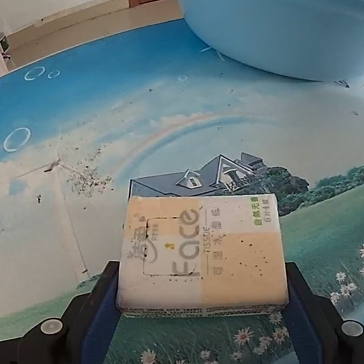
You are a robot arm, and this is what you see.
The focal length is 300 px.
To fit around the tissue pack at pixel [203, 254], the fingers should spread 0.061 metres.
Of the light blue basin at pixel [271, 28] and the tissue pack at pixel [203, 254], the one sitting further away is the light blue basin.
